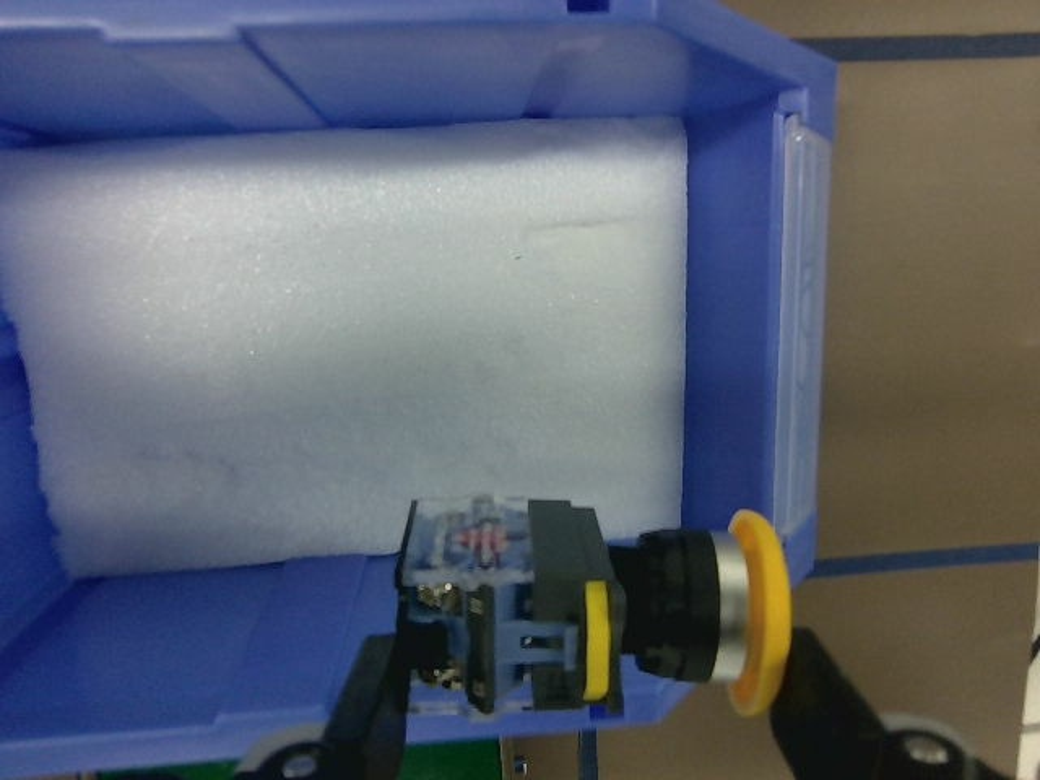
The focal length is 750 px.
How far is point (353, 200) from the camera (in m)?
0.28
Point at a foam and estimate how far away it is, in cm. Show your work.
Pixel: (294, 333)
Opposite edges: (24, 362), (683, 326)
Size in the image = √((683 − 24)² + (362 − 326)²) = 660 px
Real size ≈ 25.4 cm
Depth = focal length × real size ÷ size in the image = 750 × 25.4 ÷ 660 = 28.9 cm
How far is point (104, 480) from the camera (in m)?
0.29
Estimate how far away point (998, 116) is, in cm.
33.2
